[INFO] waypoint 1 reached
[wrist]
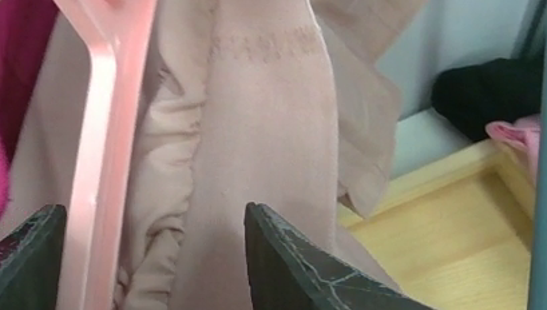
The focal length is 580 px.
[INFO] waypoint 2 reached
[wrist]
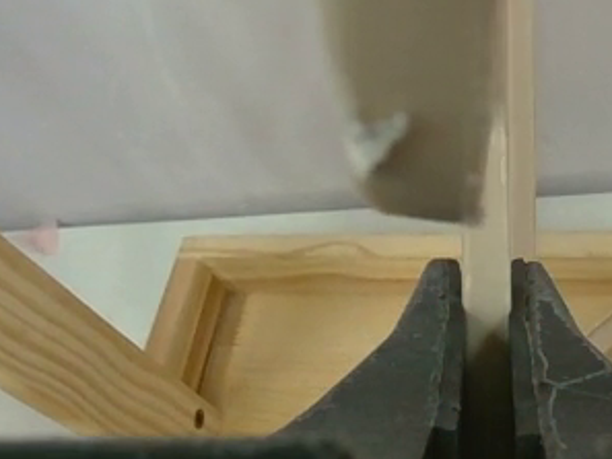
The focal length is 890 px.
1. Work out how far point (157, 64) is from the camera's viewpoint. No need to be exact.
Depth: 521 mm.
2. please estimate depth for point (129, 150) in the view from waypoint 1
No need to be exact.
Roughly 138 mm from the viewpoint.
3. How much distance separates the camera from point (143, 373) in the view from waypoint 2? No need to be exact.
Point (143, 373) in the view from waypoint 2 sits about 482 mm away.
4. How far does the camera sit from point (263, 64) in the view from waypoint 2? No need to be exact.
That's 504 mm.
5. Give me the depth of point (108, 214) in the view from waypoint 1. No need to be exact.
Somewhere near 130 mm.
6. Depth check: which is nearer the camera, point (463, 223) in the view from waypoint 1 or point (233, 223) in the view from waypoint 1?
Should be point (233, 223) in the view from waypoint 1.
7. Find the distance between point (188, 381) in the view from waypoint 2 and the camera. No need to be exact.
The depth is 546 mm.
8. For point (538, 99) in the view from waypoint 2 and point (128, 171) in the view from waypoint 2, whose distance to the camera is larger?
Point (128, 171) in the view from waypoint 2, it's more distant.
